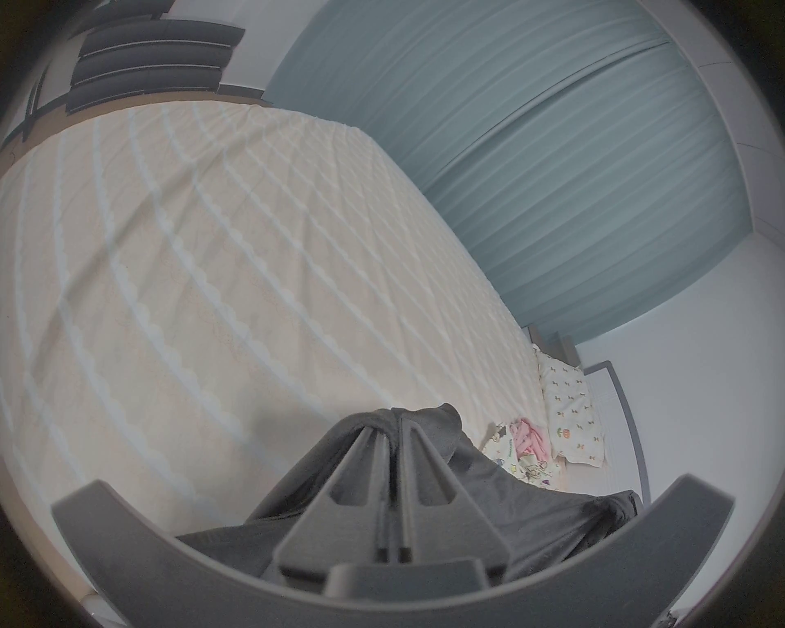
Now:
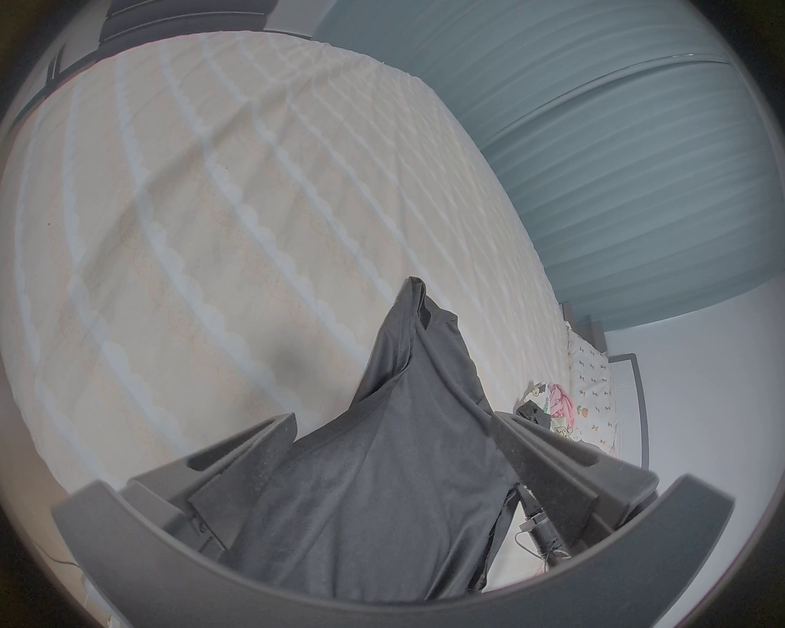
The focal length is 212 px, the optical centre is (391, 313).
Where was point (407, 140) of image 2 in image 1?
[325, 198]
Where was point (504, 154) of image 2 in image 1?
[448, 191]
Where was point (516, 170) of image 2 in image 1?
[461, 205]
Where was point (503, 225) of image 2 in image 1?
[445, 265]
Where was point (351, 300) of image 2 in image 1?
[237, 387]
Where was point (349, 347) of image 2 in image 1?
[237, 434]
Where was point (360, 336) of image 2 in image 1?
[248, 422]
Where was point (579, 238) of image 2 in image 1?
[532, 260]
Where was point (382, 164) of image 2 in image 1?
[287, 232]
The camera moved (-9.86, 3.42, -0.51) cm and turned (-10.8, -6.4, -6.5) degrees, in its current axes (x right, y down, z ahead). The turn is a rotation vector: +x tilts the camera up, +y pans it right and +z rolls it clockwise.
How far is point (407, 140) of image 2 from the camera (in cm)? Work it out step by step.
In image 1: (325, 198)
Lens distortion: too large to triangulate
Depth ≈ 37.2 cm
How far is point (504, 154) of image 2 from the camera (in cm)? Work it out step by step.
In image 1: (448, 191)
Lens distortion: too large to triangulate
Depth ≈ 98.5 cm
